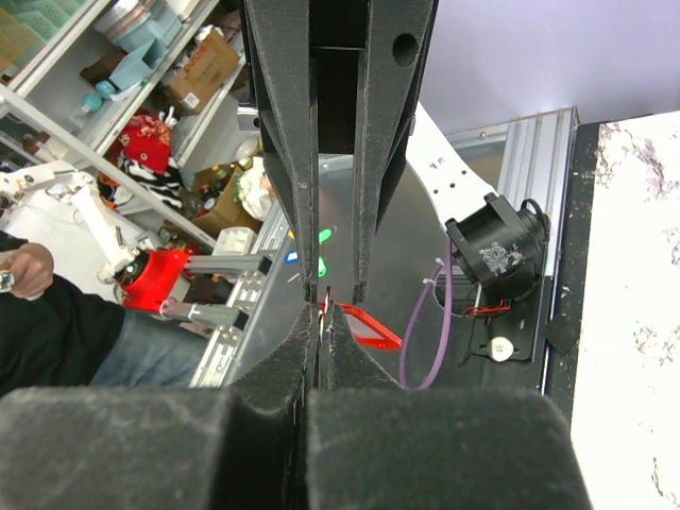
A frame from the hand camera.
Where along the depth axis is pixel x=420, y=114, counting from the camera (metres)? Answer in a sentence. The distance between the lens and pixel x=420, y=114 is 0.450 m.
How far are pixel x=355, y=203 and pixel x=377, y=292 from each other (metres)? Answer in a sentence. The segment joining pixel x=355, y=203 and pixel x=377, y=292 has a length of 0.498 m.
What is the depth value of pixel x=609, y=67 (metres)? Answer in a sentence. From the viewpoint of this photo, pixel x=609, y=67 is 0.540 m away.
